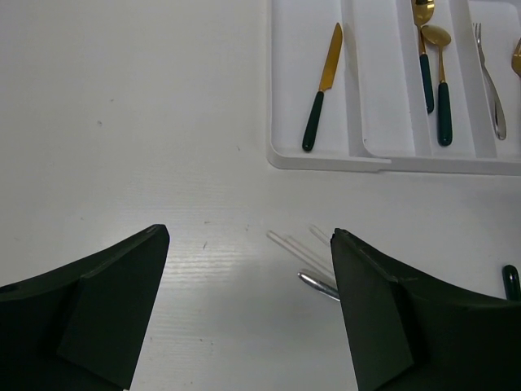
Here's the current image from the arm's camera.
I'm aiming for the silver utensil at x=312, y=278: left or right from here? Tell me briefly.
Right, no doubt.

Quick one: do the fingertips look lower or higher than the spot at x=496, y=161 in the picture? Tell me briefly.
In the picture, the fingertips appear lower than the spot at x=496, y=161.

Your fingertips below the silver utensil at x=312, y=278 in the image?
Nope.

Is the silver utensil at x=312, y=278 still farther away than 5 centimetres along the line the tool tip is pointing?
yep

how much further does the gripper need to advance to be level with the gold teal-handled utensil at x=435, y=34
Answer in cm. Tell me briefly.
About 36.3 centimetres along the axis.

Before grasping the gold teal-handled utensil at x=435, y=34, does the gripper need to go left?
nope

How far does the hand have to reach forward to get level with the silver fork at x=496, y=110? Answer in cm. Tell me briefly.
Close to 27.1 centimetres.

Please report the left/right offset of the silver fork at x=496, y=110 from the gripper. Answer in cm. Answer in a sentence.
It's 31.2 centimetres to the right.

